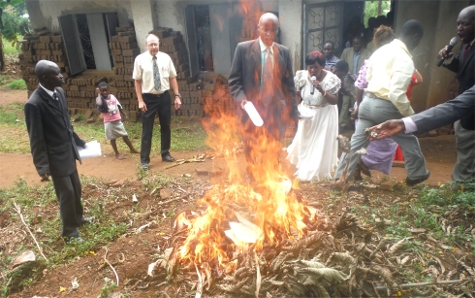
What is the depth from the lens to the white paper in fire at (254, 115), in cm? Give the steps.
Edges: (246, 102), (260, 126)
True size parallel to the image plane ≈ 33.2 cm
Size in pixels = √((260 - 246)² + (126 - 102)²) = 28 px
Focal length ≈ 370 px
Distance = focal length · true size / size in pixels = 370 · 33.2 / 28 = 438.7 cm
